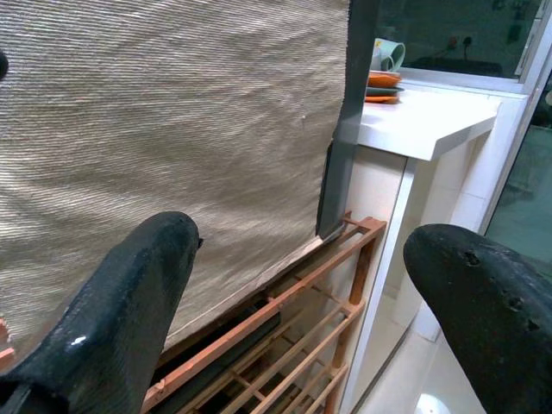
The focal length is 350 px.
[request] Checking: how far is the beige cloth at pixel (172, 128) from point (259, 165)? Use a full sentence.
[reply] The real-world distance between the beige cloth at pixel (172, 128) and point (259, 165) is approximately 9.5 cm.
[request] Where along the depth axis is point (37, 268), counting from the camera? Use a full sentence.
[reply] From the lens, point (37, 268) is about 19.9 cm away.
[request] Taking 40 cm as the threshold, is the beige cloth at pixel (172, 128) beyond it from the camera?
[reply] No
